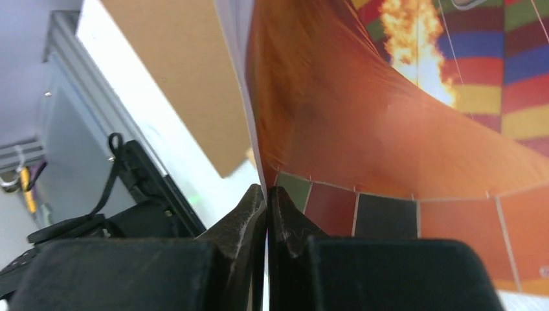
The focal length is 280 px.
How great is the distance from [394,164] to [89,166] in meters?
0.440

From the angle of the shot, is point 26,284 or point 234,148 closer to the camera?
point 26,284

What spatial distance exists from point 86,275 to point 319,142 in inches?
6.81

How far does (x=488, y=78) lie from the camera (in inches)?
5.81

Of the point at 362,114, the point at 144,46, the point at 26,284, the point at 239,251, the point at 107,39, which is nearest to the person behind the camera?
the point at 26,284

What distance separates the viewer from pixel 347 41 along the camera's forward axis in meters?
0.174

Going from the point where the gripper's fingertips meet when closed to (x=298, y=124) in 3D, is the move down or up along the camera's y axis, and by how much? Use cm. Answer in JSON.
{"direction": "up", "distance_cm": 4.0}

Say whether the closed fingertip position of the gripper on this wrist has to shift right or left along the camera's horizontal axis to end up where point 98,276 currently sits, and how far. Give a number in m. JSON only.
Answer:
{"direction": "left", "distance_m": 0.016}

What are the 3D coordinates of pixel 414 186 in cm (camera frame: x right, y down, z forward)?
(9.3, 2.1, 18.2)

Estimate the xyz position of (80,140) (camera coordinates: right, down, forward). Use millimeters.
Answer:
(-290, -23, 421)

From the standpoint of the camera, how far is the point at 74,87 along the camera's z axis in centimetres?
38.1

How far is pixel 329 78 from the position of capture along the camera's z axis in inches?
7.21

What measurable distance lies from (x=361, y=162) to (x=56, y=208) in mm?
659

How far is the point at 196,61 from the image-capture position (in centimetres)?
24.7

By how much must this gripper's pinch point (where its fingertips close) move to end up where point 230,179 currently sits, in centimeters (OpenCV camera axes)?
(-3.7, 0.5, 11.9)

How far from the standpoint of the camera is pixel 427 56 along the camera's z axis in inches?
6.28

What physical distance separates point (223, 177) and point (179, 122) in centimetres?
7.4

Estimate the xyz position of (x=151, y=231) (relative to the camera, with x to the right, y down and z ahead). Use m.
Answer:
(-0.130, 0.082, 0.301)

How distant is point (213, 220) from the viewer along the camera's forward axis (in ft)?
0.993

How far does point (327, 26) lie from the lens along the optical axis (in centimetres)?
17.2

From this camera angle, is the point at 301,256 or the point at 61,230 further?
the point at 61,230

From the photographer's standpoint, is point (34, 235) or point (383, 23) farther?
point (34, 235)

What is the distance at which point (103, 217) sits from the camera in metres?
0.279

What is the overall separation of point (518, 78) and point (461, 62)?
27mm

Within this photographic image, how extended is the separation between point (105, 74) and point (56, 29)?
4.20 inches

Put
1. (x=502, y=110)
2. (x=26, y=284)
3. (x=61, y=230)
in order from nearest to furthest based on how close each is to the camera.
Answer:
(x=26, y=284) → (x=502, y=110) → (x=61, y=230)

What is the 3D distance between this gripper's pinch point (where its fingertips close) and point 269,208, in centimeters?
3.9
